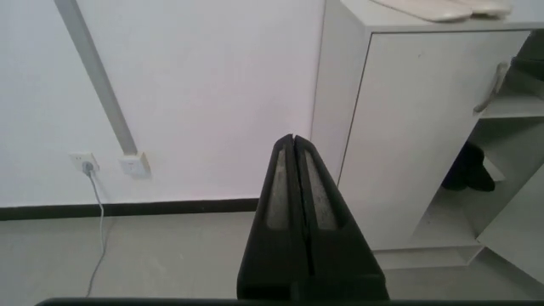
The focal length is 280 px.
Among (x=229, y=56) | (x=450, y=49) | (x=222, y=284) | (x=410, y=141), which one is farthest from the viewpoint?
(x=222, y=284)

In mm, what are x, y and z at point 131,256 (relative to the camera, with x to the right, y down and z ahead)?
(-389, 283, 772)

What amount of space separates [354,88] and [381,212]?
1.013 feet

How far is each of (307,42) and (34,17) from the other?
519mm

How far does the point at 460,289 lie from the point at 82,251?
106.3cm

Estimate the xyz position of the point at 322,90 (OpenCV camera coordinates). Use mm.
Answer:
(110, -135, 573)

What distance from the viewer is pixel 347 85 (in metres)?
0.427

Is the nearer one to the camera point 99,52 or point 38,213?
point 99,52

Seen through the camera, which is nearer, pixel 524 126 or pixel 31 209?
pixel 524 126

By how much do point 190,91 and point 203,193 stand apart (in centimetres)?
32.6

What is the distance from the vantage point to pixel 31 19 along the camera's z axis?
513 mm

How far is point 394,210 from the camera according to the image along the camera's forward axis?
1.914 feet

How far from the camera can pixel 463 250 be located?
76.8 cm

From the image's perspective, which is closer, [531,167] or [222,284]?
[531,167]

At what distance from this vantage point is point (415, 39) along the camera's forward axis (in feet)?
1.143

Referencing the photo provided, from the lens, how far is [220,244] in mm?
801

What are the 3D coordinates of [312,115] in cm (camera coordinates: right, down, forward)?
(10.5, -10.0, 67.8)

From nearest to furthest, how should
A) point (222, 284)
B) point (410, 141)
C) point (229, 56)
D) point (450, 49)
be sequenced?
point (450, 49) → point (410, 141) → point (229, 56) → point (222, 284)

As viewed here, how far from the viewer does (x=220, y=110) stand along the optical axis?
65.7 cm

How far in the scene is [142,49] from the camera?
55.9cm

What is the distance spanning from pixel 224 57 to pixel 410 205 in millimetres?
499

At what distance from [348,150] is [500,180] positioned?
42.8 cm

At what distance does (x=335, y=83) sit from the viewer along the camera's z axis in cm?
48.6
